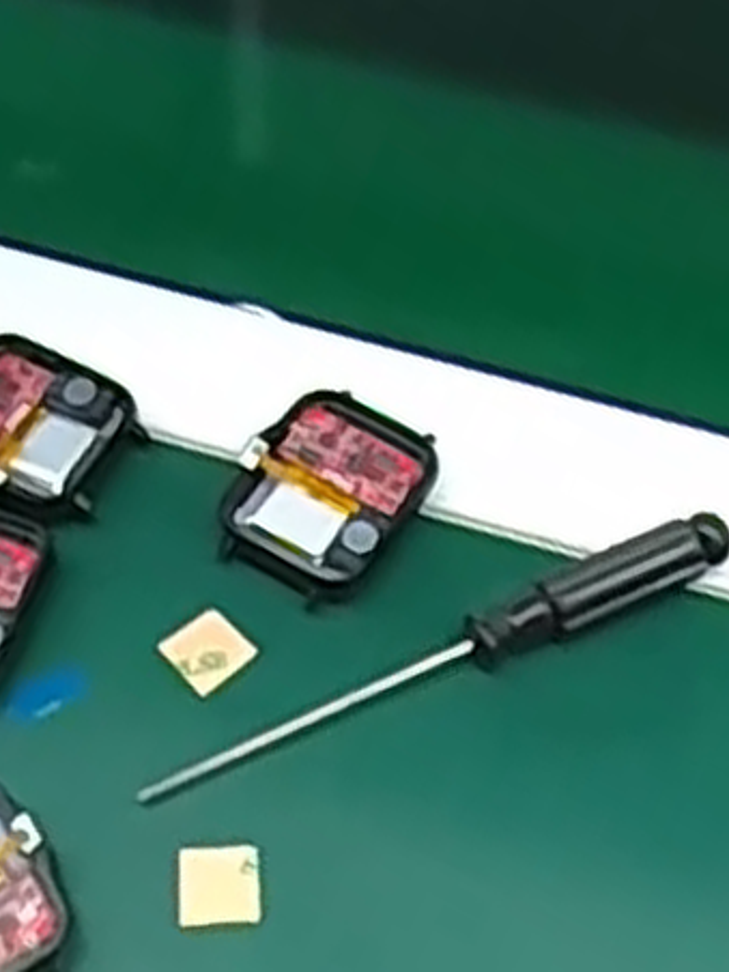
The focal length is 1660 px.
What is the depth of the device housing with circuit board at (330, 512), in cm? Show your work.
Endpoints: (371, 408), (274, 577)
Actual size: about 4.3 cm
Size in pixels = sqrt((371 - 274)^2 + (577 - 408)^2) = 195 px
Distance = focal length * actual size / size in pixels = 1660 * 4.3 / 195 = 36.6 cm
